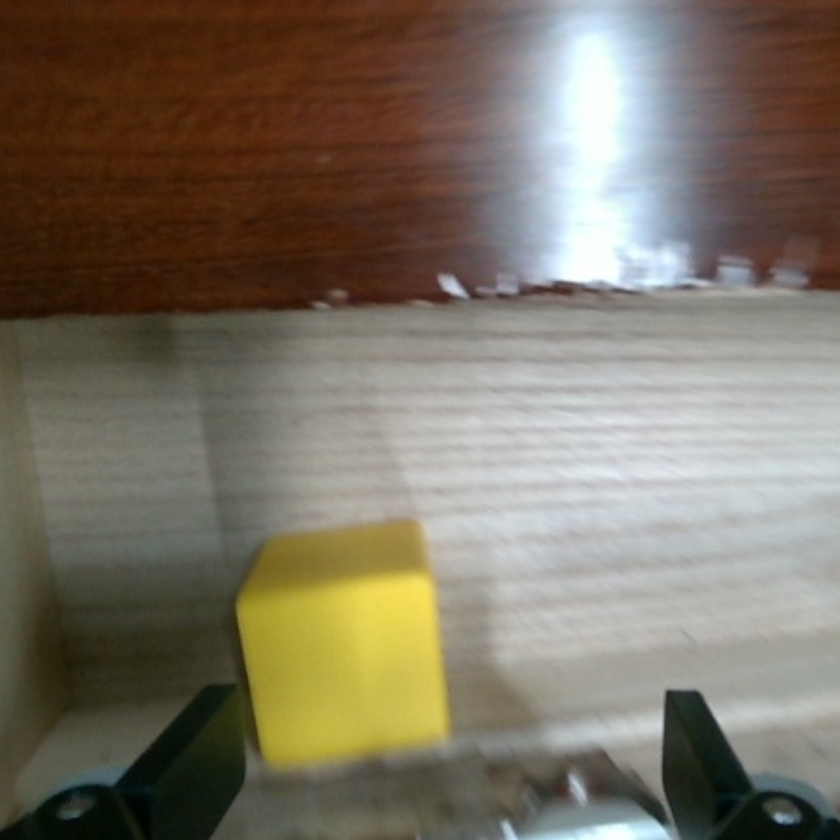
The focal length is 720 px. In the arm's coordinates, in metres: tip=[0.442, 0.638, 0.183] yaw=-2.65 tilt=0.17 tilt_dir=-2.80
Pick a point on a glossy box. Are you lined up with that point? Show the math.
Glossy box: pixel (587, 111)
Going straight down, the gripper lands at: (447, 653)
Offset right in the picture ≈ 0.025 m
Offset up in the picture ≈ 0.126 m
Picture right, in the arm's axes = (cos(yaw), sin(yaw)) = (cos(-2.65), sin(-2.65)) = (-0.882, -0.472)
Picture up, in the arm's axes = (-sin(yaw), cos(yaw)) = (0.472, -0.882)
Move = offset right × picture right + offset up × picture up = 0.025 × (-0.882, -0.472) + 0.126 × (0.472, -0.882) = (0.037, -0.123) m
Goal = tip + move = (0.442, 0.638) + (0.037, -0.123) = (0.479, 0.515) m
Length of the move = √(0.037² + (-0.123)²) = 0.128 m
Lined up (within 0.02 m)? 0.128 ≥ 0.02, so no
